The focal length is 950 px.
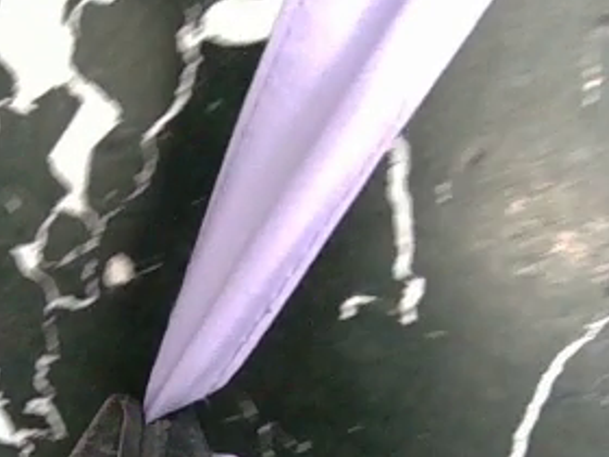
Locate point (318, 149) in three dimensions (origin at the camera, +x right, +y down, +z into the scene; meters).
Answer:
(0.001, -0.010, 0.128)

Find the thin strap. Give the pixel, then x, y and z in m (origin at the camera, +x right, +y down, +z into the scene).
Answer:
(359, 59), at (0.007, -0.021, 0.124)

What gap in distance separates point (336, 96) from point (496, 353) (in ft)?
0.149

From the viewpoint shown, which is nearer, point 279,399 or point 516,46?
point 516,46

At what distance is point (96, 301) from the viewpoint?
0.465ft

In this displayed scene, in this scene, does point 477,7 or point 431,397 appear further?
point 431,397

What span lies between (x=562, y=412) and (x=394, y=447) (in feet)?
0.083

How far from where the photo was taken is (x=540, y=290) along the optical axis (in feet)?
0.449

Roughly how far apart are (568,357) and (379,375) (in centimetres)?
2.7

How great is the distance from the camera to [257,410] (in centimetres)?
14.7

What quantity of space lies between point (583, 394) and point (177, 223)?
0.065m

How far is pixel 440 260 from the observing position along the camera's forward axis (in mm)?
136

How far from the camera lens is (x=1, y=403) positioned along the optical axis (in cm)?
15.0

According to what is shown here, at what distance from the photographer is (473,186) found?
5.18 inches

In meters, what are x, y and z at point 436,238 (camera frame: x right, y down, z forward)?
(0.018, 0.002, 0.135)

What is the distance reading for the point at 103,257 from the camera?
0.139 m

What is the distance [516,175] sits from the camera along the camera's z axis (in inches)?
5.14
